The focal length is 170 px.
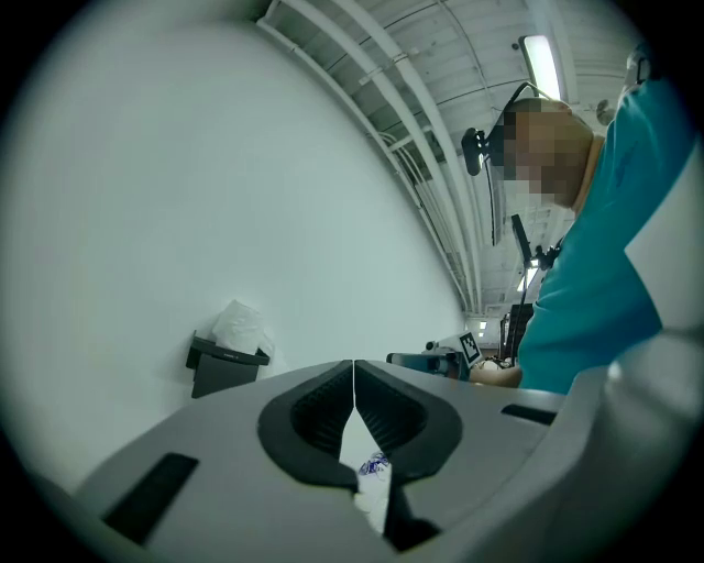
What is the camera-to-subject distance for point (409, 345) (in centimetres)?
117.1

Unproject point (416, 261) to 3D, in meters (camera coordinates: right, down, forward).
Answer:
(0.569, -0.177, 1.375)

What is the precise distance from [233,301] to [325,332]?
0.366m

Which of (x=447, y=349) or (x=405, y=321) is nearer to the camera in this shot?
(x=447, y=349)

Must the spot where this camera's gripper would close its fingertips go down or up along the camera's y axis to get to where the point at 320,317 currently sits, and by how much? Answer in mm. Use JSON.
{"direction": "down", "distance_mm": 79}

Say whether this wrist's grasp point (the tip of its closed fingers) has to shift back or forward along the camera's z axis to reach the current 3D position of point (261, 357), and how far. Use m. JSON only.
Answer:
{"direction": "forward", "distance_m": 0.225}

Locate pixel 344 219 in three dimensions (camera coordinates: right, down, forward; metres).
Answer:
(-0.026, -0.288, 0.741)

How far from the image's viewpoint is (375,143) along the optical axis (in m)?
1.032

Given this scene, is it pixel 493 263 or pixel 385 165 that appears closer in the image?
pixel 385 165

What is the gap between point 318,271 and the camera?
0.614 m

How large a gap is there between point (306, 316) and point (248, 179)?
1.599ft

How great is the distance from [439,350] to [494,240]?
2.092 metres

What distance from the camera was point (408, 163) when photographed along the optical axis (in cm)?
112.8

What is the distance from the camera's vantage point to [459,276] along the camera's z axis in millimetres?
2407

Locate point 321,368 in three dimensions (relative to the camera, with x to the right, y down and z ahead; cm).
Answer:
(-1.7, 5.3, 9.4)

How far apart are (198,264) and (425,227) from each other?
6.152 feet

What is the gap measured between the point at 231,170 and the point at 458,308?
12.362 feet

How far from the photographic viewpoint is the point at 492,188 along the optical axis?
1.075 meters

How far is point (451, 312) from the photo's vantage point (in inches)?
97.56

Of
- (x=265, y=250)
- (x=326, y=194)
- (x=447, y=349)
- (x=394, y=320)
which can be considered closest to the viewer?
(x=447, y=349)

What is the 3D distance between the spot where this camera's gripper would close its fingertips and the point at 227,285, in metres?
0.426

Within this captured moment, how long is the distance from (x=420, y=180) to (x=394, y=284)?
0.965m

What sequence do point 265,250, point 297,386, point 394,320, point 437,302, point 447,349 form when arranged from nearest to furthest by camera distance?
point 297,386 < point 447,349 < point 265,250 < point 394,320 < point 437,302

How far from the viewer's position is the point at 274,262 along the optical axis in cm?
48.6

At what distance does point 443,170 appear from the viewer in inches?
42.41

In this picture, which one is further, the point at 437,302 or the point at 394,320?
the point at 437,302

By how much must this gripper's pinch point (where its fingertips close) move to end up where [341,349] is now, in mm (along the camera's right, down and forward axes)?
(-45, 231, 559)
